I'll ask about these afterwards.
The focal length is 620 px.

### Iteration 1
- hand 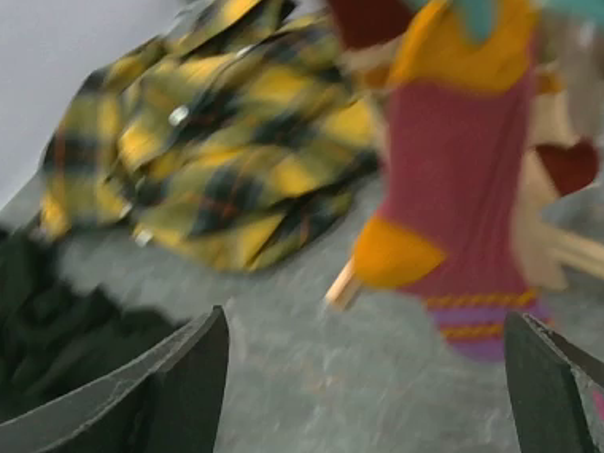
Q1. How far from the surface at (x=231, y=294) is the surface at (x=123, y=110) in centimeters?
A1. ~24.7cm.

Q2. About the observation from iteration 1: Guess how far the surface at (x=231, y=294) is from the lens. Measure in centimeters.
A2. ~62.7cm.

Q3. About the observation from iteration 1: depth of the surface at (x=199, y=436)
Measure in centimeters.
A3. ~12.7cm.


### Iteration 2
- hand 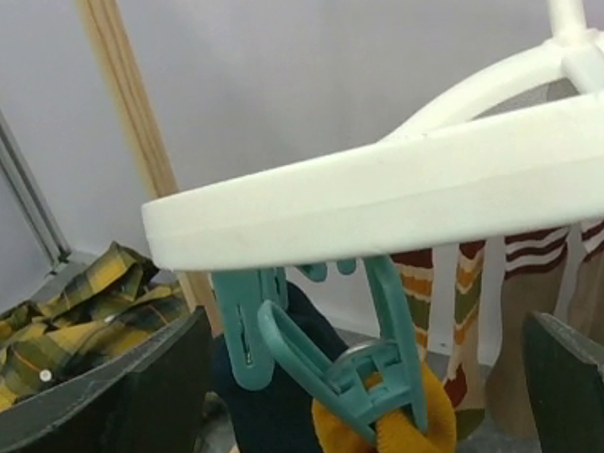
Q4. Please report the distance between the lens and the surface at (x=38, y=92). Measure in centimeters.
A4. ~89.7cm.

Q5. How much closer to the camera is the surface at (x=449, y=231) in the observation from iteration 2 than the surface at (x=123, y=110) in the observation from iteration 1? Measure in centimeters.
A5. 61.9cm.

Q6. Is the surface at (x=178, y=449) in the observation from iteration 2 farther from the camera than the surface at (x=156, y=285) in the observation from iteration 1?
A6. No.

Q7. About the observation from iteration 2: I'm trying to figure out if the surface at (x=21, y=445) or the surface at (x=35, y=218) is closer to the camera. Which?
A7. The surface at (x=21, y=445).

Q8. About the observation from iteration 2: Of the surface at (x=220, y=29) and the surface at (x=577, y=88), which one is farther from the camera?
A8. The surface at (x=220, y=29).

